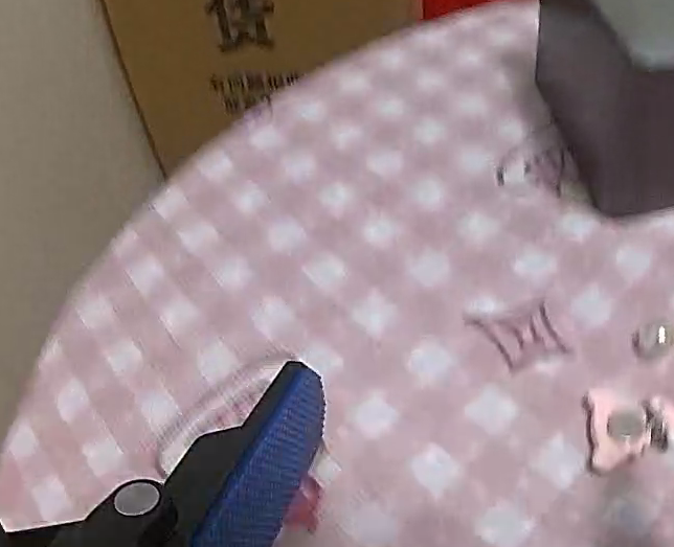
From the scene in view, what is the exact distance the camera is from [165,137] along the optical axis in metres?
1.07

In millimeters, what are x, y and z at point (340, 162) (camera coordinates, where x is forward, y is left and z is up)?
(252, -1, 43)

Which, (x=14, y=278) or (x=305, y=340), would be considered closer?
(x=305, y=340)

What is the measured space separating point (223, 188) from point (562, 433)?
15.7 centimetres

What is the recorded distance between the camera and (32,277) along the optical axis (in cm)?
80.3

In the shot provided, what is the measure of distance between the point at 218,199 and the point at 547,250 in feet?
0.41

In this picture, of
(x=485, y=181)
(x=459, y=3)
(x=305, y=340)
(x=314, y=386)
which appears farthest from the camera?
(x=459, y=3)

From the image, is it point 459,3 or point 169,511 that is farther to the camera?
point 459,3

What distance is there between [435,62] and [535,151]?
74 millimetres

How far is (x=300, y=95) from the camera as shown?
28.2cm

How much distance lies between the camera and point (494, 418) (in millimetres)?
177

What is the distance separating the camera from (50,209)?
2.756ft

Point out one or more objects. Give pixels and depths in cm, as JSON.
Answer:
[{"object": "round pink checked table", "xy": [346, 254], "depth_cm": 22.4}]

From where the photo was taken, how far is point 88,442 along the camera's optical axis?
0.639 feet

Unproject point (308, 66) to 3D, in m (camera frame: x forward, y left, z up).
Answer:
(0.914, 0.051, 0.296)

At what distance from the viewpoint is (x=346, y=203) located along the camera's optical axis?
23.8cm

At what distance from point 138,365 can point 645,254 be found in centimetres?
17.5

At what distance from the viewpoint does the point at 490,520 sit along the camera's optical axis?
0.16m
